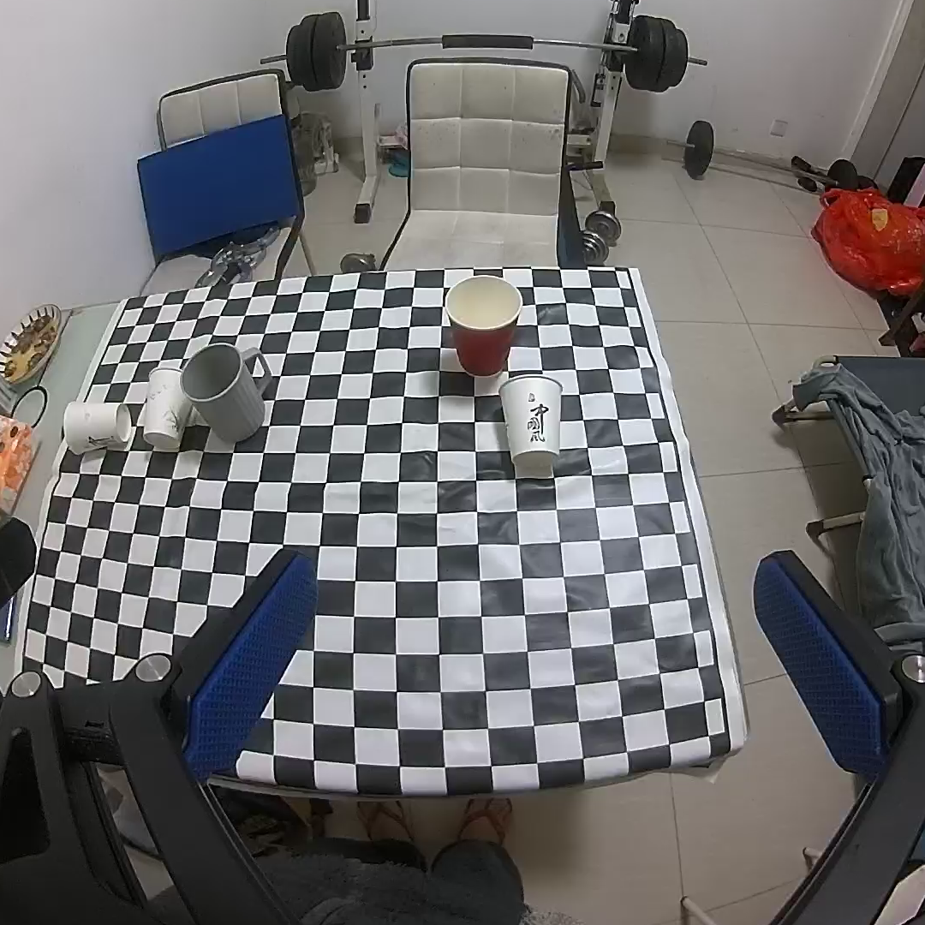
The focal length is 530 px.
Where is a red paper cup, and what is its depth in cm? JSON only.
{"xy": [483, 303], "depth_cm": 62.4}
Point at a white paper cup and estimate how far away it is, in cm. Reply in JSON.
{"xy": [530, 400], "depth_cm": 60.6}
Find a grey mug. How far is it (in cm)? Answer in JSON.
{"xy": [206, 389], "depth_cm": 57.7}
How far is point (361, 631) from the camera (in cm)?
50.3
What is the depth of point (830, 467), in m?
1.55
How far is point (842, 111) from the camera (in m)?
2.29
